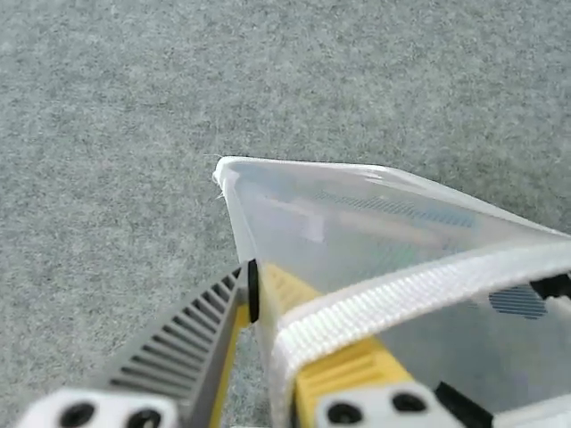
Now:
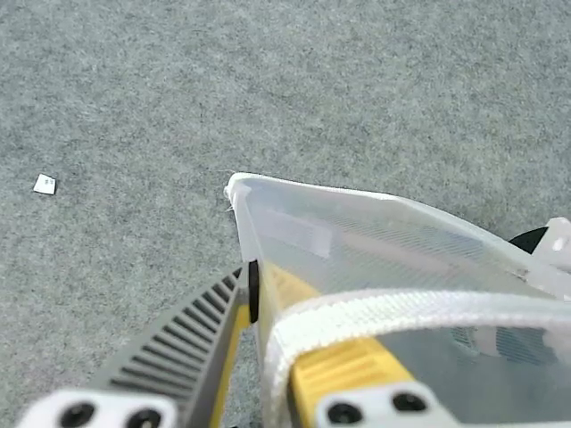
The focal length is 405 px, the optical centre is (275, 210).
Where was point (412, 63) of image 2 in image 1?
[273, 28]
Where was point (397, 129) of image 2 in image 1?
[280, 96]
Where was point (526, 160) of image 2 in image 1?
[408, 80]
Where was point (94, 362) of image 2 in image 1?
hidden
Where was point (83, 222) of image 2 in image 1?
[9, 296]
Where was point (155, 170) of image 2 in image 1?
[61, 220]
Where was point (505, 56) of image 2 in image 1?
out of view
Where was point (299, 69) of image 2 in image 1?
[167, 73]
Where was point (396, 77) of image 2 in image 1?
[262, 46]
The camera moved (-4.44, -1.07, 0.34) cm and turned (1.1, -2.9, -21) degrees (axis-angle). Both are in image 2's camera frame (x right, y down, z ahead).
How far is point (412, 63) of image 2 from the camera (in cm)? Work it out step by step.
In image 1: (273, 28)
Lens distortion: small
Without the rotation = (273, 28) rotated by (-1.1, 2.9, 21) degrees = (357, 51)
Disparity in x = 357 − 412 = -55 px
Pixels from centre = 357 − 275 = 82 px
Depth = (focal length × move right − pixels from centre × move ahead) ÷ disparity = (405 × (-4.44) − 82 × 0.34) ÷ (-55) = (-1798.2 − 27.88) ÷ (-55) = -1826.08 ÷ (-55) = 33.2 cm
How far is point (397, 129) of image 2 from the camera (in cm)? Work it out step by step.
In image 1: (280, 96)
Lens distortion: small
Without the rotation = (280, 96) rotated by (-1.1, 2.9, 21) degrees = (339, 117)
Disparity in x = 339 − 397 = -58 px
Pixels from centre = 339 − 275 = 64 px
Depth = (focal length × move right − pixels from centre × move ahead) ÷ disparity = (405 × (-4.44) − 64 × 0.34) ÷ (-58) = (-1798.2 − 21.76) ÷ (-58) = -1819.96 ÷ (-58) = 31.4 cm
